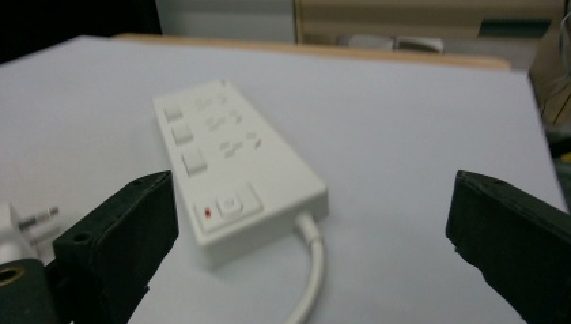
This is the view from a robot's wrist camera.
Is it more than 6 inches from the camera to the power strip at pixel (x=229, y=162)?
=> Yes
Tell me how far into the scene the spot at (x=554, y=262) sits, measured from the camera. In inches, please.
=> 2.4 inches
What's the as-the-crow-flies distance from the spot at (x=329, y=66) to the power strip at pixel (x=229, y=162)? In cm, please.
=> 24.7 centimeters
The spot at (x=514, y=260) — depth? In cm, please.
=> 7.0 centimeters
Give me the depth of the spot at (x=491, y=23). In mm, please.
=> 1196 millimeters
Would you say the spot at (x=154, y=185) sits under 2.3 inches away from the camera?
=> No
